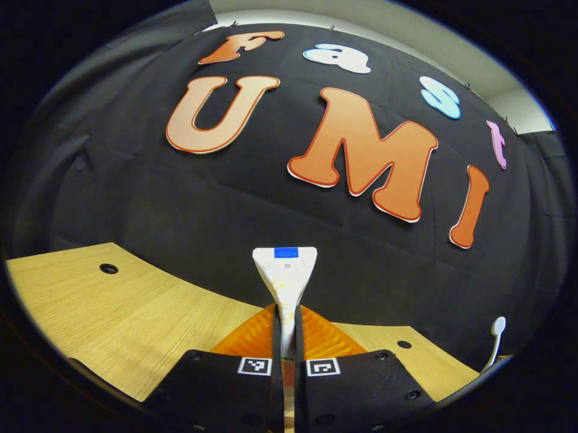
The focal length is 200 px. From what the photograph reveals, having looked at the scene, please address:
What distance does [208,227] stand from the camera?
0.455m

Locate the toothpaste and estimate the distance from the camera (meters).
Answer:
(285,272), 0.129 meters

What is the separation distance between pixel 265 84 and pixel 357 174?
1.258 ft

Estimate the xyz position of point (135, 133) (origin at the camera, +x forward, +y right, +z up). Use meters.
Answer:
(0.442, -0.526, 0.334)

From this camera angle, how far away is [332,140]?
42.6 centimetres

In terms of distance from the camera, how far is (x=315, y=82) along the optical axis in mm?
418

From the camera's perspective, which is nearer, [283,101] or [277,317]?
[277,317]

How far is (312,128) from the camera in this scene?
0.427 metres

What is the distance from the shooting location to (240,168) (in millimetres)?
440

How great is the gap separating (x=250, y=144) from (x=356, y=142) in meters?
0.261

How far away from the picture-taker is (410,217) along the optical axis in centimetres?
43.7

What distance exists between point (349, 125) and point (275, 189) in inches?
10.56

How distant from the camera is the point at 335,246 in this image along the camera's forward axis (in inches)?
17.91

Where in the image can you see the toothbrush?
(497,332)

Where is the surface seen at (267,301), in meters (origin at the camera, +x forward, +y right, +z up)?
(0.471, -0.057, -0.261)

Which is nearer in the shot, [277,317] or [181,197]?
[277,317]

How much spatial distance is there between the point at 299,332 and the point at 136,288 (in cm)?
44.8

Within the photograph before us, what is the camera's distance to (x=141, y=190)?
0.452 metres
